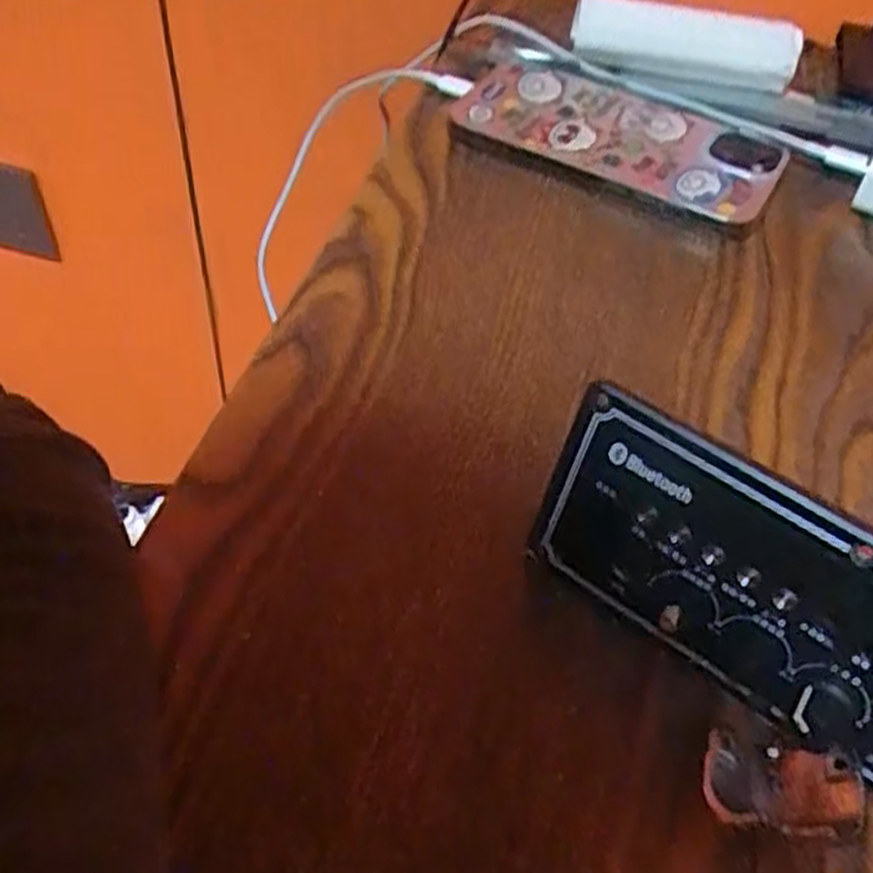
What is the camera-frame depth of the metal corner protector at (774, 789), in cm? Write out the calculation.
Edge pixels: (702, 770), (866, 805)
True span across the view ≈ 4.1 cm
Span in pixels = √((866 - 702)² + (805 - 770)²) = 168 px
Focal length ≈ 910 px
Depth = focal length × true span / span in pixels = 910 × 4.1 / 168 = 22.2 cm
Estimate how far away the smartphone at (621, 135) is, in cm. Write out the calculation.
Edge pixels: (476, 84), (772, 194)
True span across the view ≈ 13.6 cm
Span in pixels = √((772 - 476)² + (194 - 84)²) = 316 px
Depth = focal length × true span / span in pixels = 910 × 13.6 / 316 = 39.2 cm
